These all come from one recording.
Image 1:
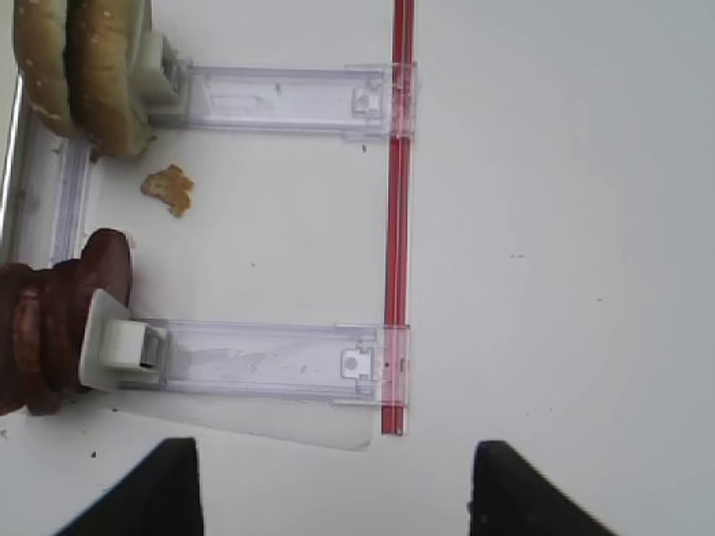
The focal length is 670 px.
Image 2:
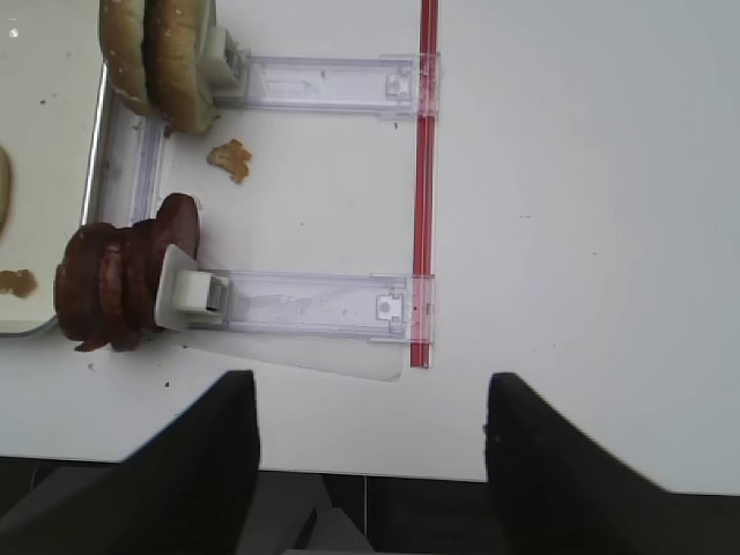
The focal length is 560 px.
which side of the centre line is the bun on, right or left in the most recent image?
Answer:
left
